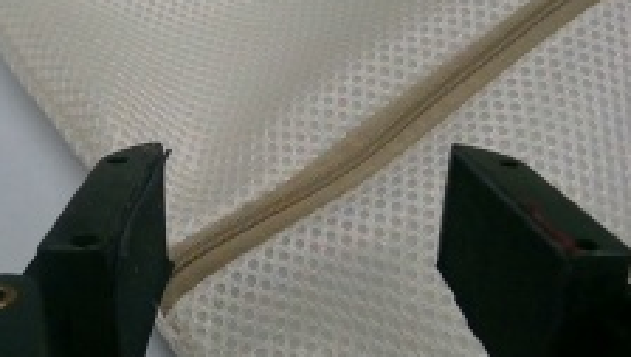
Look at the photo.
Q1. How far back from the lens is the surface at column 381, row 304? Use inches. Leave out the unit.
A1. 5.9

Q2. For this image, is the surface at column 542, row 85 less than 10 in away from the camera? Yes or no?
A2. Yes.

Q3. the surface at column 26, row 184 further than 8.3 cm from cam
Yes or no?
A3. Yes.

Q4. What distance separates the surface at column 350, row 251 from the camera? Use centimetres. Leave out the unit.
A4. 15.7

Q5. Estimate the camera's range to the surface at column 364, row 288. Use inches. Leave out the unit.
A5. 6.0

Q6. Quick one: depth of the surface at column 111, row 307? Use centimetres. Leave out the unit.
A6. 7.2

